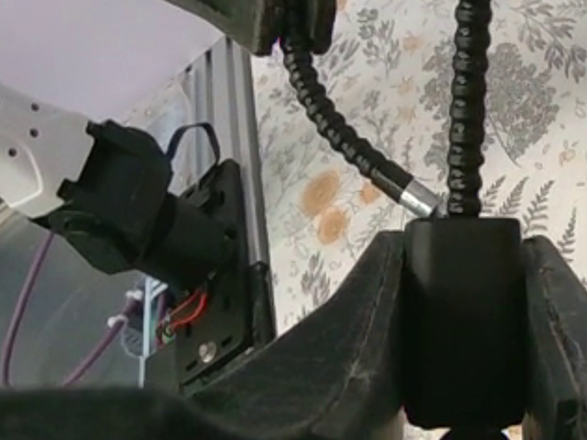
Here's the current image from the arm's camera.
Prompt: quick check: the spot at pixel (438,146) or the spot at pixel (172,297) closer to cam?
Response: Between the spot at pixel (438,146) and the spot at pixel (172,297), the one that comes first in depth is the spot at pixel (438,146).

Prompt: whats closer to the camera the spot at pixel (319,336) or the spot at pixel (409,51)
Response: Measured from the camera, the closer of the spot at pixel (319,336) and the spot at pixel (409,51) is the spot at pixel (319,336).

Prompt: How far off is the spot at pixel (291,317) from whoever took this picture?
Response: The distance from the camera to the spot at pixel (291,317) is 23.1 inches.

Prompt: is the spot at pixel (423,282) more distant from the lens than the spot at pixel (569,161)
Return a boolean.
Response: False

